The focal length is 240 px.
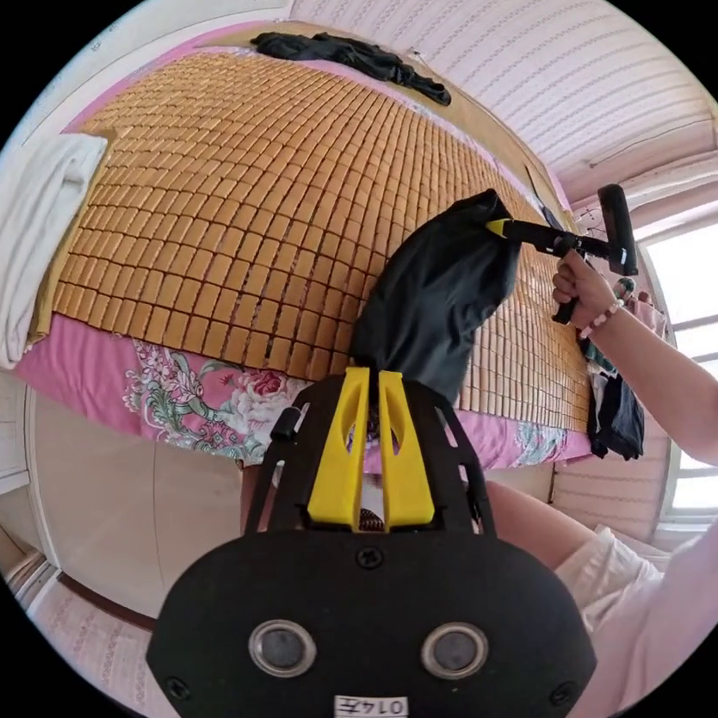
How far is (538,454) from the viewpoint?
0.426 meters

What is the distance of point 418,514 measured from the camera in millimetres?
59

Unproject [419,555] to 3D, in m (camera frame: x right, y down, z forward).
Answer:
(0.013, 0.045, 0.044)

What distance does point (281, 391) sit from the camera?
210 mm

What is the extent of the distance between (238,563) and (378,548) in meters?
0.035

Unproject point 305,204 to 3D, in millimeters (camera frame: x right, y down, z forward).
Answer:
(-65, -178, 246)

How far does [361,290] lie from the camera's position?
261 millimetres

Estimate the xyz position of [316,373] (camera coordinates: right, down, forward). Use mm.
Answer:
(-40, 13, 225)

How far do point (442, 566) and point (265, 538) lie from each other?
0.043 m

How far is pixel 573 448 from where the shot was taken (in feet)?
1.690

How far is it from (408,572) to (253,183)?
1.104 ft

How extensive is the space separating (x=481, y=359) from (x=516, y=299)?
0.205 m

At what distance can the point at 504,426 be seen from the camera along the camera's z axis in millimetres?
364

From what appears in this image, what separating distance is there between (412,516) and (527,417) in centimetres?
46.6

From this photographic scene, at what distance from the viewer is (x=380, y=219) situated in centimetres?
28.7

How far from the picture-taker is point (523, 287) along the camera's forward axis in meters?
0.458

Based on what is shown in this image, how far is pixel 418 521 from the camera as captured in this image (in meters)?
0.058
